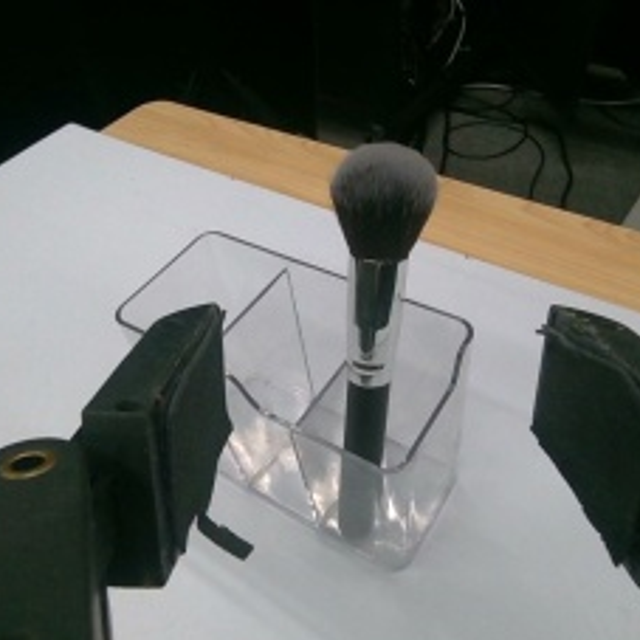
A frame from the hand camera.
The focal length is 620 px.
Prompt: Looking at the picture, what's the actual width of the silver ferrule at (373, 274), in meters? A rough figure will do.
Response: 0.02 m.

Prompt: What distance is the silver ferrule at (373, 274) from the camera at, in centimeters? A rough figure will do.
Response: 21 cm.

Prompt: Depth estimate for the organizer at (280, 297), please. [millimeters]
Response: 257 mm.

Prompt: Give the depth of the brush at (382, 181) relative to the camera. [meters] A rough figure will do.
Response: 0.19 m.

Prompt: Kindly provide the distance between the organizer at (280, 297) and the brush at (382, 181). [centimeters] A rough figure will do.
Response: 8 cm.

